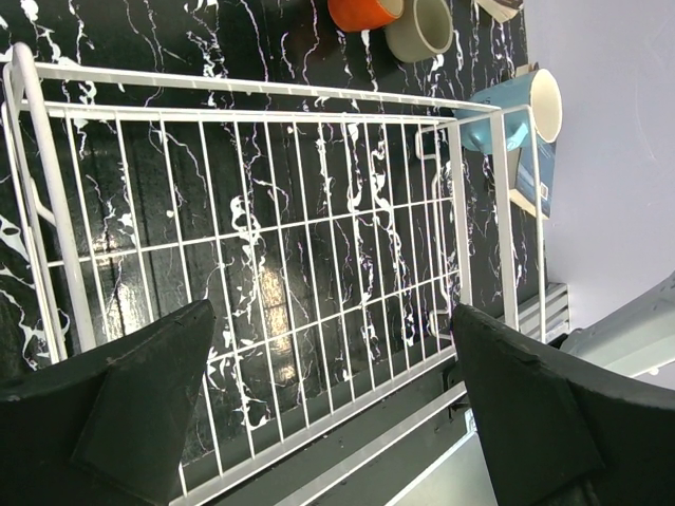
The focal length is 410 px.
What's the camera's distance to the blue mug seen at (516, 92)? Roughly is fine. Looks like 46 centimeters.
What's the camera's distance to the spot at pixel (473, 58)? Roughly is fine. Looks like 57 centimeters.
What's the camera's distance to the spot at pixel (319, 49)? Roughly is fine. Looks like 40 centimeters.
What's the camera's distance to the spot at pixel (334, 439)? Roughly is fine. Looks like 42 centimeters.
